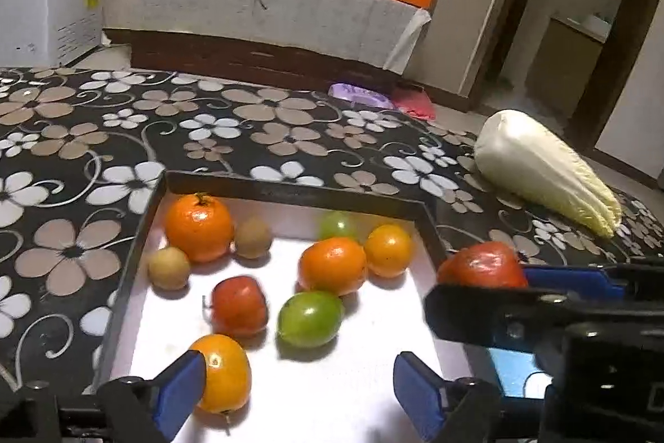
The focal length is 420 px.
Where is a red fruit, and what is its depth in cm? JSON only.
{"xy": [240, 313], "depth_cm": 19.8}
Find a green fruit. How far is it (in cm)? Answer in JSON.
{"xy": [308, 320], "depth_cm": 20.7}
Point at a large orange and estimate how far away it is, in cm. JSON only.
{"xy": [199, 221], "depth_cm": 23.5}
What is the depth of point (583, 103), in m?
2.237
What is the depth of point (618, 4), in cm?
233.3
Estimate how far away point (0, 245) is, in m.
0.228
